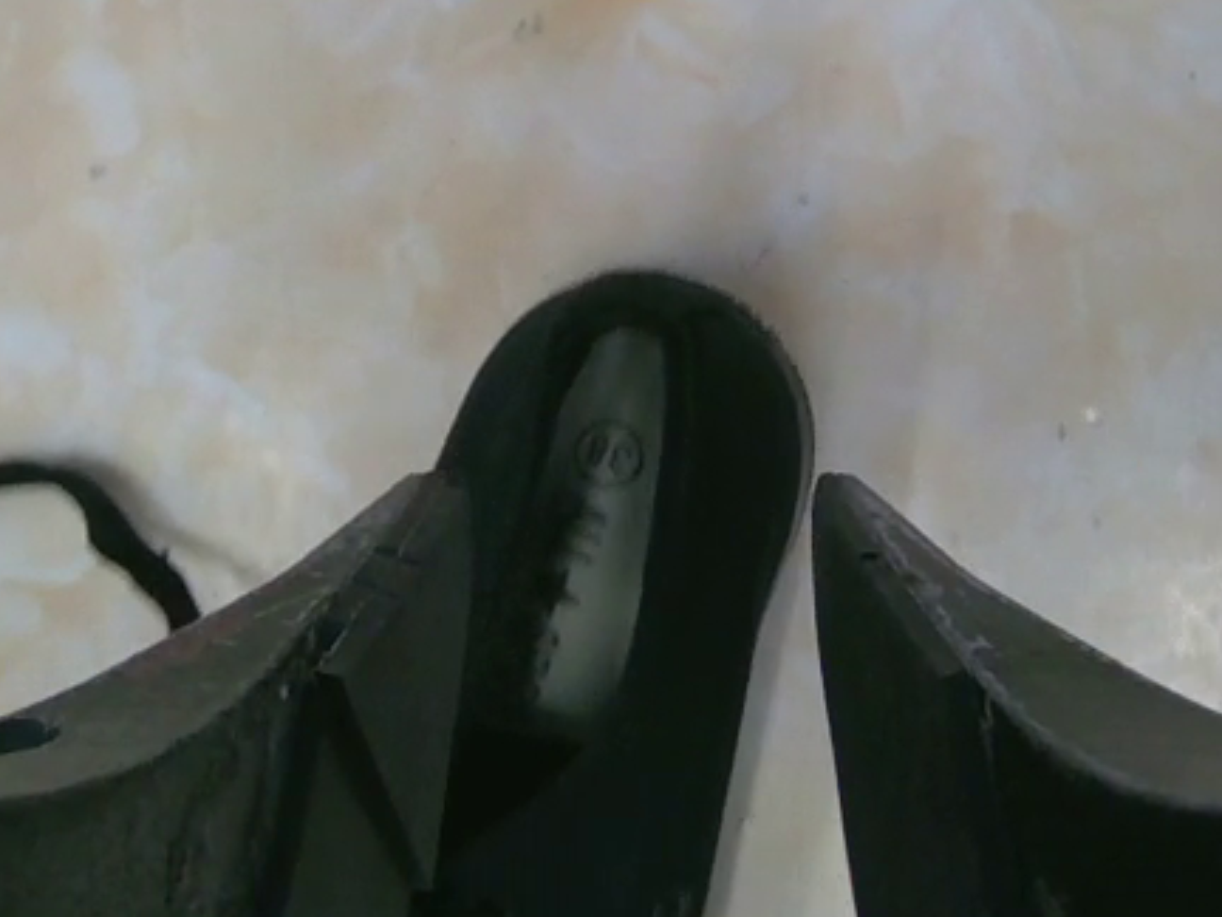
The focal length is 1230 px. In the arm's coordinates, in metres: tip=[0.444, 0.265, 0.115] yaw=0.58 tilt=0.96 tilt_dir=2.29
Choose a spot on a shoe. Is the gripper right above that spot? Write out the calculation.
Shoe: at (632, 425)
Where the gripper would land: (679, 482)
Error right in the picture: about -0.008 m
Error up in the picture: about 0.009 m
Picture right, in the arm's axes = (cos(yaw), sin(yaw)) = (cos(0.58), sin(0.58)) = (0.836, 0.548)
Picture up, in the arm's axes = (-sin(yaw), cos(yaw)) = (-0.548, 0.836)
Move = error right * picture right + error up * picture up = -0.008 * (0.836, 0.548) + 0.009 * (-0.548, 0.836) = (-0.012, 0.003) m
New position = tip + move = (0.444, 0.265) + (-0.012, 0.003) = (0.432, 0.268) m
Distance to move = sqrt((-0.012)^2 + 0.003^2) = 0.012 m
Lined up (within 0.02 m)? 0.012 < 0.02, so yes
